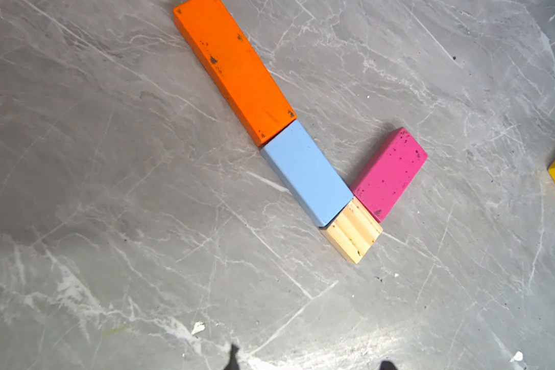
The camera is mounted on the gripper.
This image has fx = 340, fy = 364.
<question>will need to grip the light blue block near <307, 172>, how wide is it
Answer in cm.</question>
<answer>3.1 centimetres</answer>
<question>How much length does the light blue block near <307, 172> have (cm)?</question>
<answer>6.1 centimetres</answer>
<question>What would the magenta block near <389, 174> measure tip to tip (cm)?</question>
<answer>5.9 centimetres</answer>
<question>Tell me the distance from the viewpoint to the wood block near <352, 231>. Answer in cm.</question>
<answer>22.2 centimetres</answer>
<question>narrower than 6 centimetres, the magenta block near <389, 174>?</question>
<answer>yes</answer>
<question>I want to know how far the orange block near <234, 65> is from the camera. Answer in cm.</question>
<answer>20.7 centimetres</answer>
